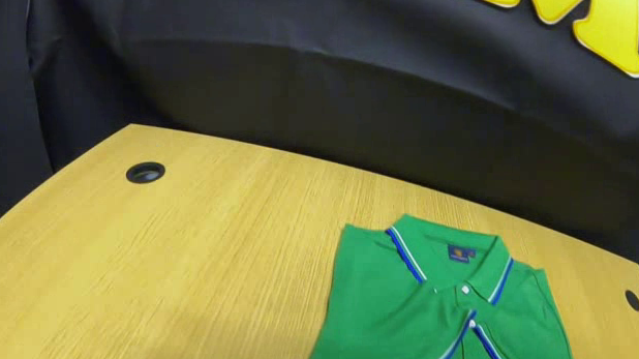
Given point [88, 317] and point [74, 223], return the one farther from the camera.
Point [74, 223]
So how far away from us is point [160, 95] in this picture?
49 cm
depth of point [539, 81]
35 cm
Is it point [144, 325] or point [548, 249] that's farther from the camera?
Point [548, 249]
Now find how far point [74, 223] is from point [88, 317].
14 cm
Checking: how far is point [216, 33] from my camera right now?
41 cm
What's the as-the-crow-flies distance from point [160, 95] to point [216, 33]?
16 cm
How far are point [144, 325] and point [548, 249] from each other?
52 cm
